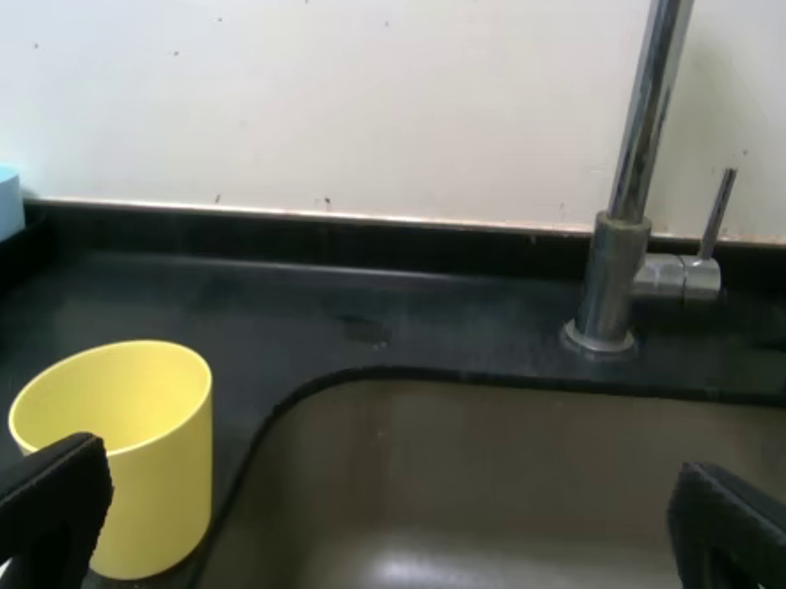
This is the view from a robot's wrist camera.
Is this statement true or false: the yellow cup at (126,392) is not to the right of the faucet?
true

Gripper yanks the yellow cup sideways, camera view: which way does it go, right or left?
right

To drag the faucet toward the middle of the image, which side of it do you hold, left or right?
left

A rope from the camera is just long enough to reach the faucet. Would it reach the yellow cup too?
yes

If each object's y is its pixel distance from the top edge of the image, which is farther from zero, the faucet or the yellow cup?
the yellow cup

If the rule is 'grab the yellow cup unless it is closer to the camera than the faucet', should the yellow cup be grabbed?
no

